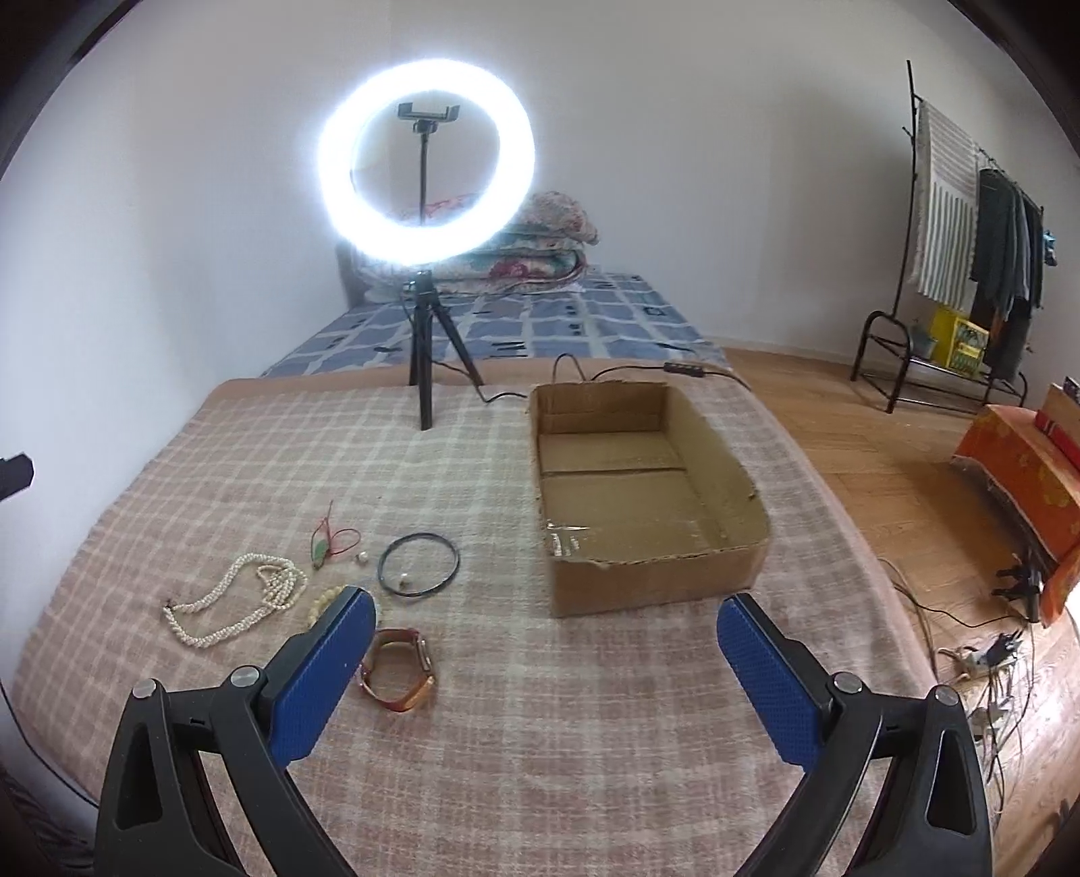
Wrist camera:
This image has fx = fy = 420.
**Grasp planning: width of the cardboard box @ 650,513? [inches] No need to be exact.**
Width-wise, the cardboard box @ 650,513 comes in at 7 inches.

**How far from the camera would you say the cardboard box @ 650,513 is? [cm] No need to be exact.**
The cardboard box @ 650,513 has a depth from the camera of 37 centimetres.

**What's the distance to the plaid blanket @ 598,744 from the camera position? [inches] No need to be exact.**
The plaid blanket @ 598,744 is at a depth of 8 inches.

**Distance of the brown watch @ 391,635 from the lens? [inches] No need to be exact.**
From the viewpoint of this photo, the brown watch @ 391,635 is 10 inches away.

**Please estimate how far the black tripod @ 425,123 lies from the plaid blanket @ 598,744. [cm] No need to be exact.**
As the crow flies, the black tripod @ 425,123 to the plaid blanket @ 598,744 is 59 centimetres.

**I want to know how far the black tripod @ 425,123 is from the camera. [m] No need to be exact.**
The black tripod @ 425,123 has a depth from the camera of 0.33 metres.

